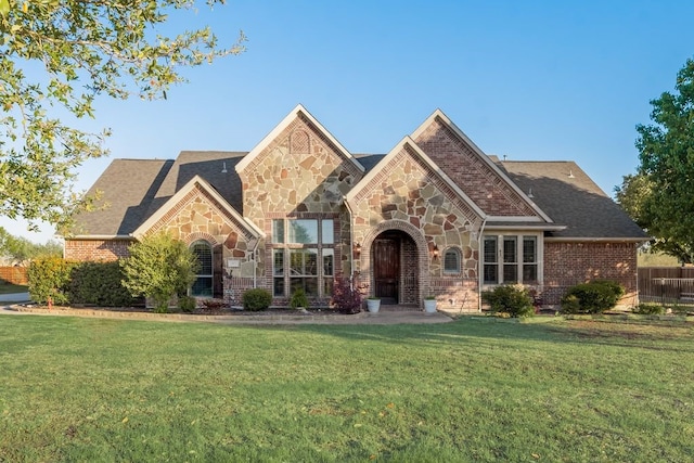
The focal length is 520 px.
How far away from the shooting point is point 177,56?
20.6 feet

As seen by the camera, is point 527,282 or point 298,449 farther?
point 527,282

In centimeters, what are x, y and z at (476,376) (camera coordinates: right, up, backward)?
(196, -219, -788)

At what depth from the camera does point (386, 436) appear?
5.36m

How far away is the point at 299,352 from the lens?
9.90 meters

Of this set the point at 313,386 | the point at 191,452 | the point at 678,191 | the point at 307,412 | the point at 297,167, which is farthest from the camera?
the point at 297,167

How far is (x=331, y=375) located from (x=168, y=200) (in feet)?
44.8

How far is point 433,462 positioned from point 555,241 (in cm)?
1707

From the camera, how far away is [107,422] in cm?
582

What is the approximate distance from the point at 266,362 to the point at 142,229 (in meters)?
10.8

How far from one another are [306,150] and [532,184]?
10.7 metres

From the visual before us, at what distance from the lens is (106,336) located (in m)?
12.2

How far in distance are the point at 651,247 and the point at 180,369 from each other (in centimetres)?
2815

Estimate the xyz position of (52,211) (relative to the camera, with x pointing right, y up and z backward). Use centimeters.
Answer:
(-362, 24, -641)

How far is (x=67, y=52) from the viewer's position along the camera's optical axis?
5.48 meters

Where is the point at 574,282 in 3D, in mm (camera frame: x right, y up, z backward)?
(8758, -1965, -20125)

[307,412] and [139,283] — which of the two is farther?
[139,283]

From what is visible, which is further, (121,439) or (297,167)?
(297,167)

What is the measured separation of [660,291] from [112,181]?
92.8ft

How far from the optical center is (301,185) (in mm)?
19203

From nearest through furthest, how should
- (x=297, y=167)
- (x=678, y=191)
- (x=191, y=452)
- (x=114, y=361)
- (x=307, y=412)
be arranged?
(x=191, y=452), (x=307, y=412), (x=114, y=361), (x=678, y=191), (x=297, y=167)

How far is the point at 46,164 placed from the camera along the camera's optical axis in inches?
249

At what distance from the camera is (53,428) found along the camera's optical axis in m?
5.64
